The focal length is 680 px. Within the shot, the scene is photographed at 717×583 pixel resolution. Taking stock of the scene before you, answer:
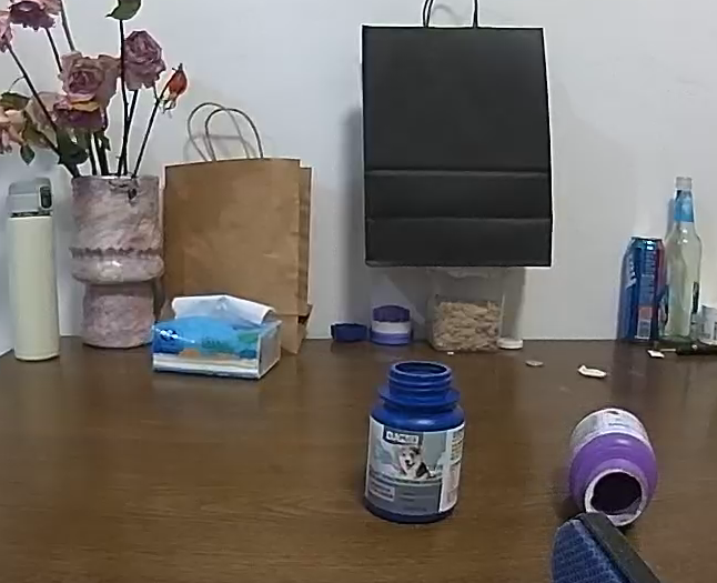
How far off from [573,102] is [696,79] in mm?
247

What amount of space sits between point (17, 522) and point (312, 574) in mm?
199

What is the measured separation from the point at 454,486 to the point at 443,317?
520 millimetres

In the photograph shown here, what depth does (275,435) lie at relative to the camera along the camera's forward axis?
595mm

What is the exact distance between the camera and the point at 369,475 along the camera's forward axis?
0.449 metres

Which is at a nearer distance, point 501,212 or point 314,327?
point 501,212

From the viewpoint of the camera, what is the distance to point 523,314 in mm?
1059

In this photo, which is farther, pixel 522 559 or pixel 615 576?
pixel 522 559

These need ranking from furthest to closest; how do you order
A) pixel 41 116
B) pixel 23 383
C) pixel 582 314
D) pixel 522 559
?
1. pixel 582 314
2. pixel 41 116
3. pixel 23 383
4. pixel 522 559

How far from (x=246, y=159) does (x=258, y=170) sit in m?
0.022

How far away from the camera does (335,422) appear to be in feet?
2.080

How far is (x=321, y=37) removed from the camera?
968 mm

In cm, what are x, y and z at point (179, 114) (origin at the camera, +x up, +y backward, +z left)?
(26.4, -96.9, 26.0)

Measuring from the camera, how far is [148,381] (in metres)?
0.750

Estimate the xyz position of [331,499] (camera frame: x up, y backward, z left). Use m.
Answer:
(-0.146, -0.470, 0.017)

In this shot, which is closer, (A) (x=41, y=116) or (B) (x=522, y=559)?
(B) (x=522, y=559)

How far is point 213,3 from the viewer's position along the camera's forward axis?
94.8 cm

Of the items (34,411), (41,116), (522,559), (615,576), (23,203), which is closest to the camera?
(615,576)

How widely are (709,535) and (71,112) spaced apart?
793mm

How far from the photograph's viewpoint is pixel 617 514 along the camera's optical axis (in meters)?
0.414

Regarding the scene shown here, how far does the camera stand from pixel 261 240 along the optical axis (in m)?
0.924

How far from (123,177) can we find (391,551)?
650 mm

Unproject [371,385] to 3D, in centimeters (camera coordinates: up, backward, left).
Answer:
(-10.5, -76.7, -1.5)
